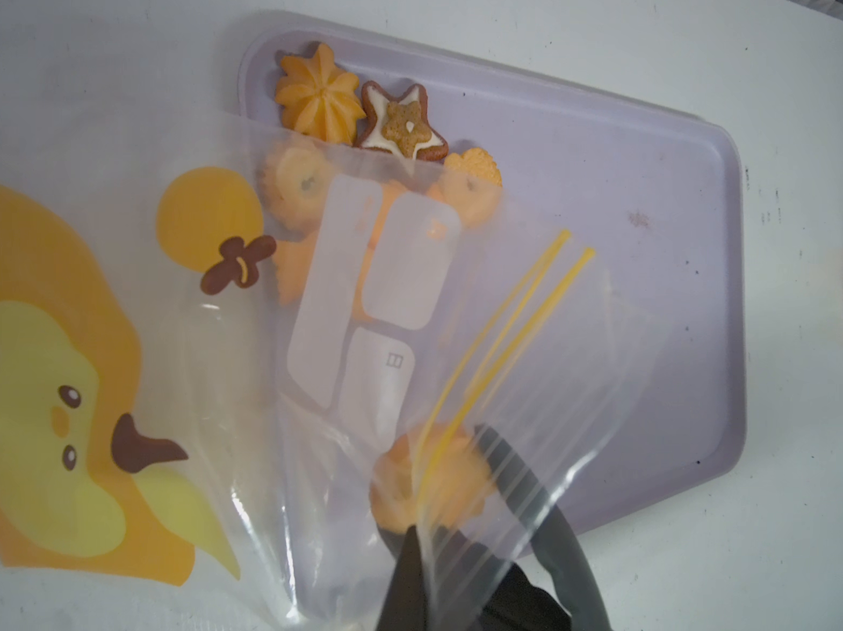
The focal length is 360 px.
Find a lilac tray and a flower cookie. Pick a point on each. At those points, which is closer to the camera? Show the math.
Lilac tray: at (633, 171), depth ≈ 27.9 cm
Flower cookie: at (317, 97), depth ≈ 16.8 cm
Comparison: 16.8 < 27.9
Answer: flower cookie
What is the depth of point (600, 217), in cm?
26.6
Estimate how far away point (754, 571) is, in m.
0.350
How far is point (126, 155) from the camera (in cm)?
15.3
